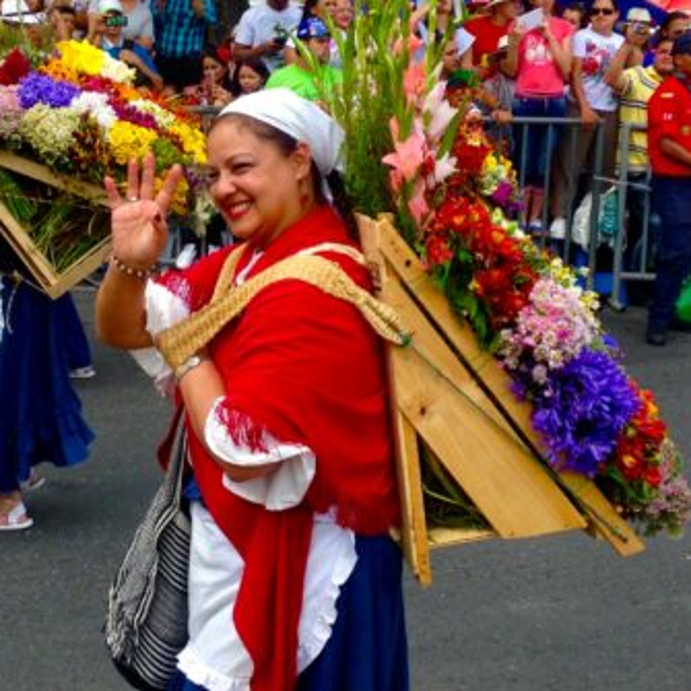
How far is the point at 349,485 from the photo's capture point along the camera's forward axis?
279cm

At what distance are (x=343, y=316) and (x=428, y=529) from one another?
0.52 meters

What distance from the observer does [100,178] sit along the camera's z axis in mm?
5759

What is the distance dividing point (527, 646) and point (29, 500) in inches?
89.0

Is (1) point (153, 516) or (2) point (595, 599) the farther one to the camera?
(2) point (595, 599)

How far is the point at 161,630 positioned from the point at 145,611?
5cm

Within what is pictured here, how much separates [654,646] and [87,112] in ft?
9.11

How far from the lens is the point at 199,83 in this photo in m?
11.6

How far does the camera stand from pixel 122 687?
453cm

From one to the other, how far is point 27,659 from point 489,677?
1.42 m

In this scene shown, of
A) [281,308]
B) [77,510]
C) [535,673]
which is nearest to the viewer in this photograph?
[281,308]

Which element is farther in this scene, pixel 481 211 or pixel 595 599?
pixel 595 599

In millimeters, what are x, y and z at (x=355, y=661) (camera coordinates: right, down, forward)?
(19, 595, 2912)

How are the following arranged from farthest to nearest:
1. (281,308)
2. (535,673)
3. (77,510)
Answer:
(77,510)
(535,673)
(281,308)

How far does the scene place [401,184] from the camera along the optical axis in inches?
116

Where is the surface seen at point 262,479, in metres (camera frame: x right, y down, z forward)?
(-0.15, 0.24, 2.74)

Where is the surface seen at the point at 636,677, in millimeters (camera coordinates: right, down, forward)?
(890, 1015, 4756)

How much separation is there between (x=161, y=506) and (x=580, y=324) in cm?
92

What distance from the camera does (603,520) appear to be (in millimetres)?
3137

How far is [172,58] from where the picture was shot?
11622 millimetres

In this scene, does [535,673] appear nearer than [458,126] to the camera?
No

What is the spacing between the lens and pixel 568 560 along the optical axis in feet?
18.6

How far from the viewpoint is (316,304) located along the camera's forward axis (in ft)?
9.04
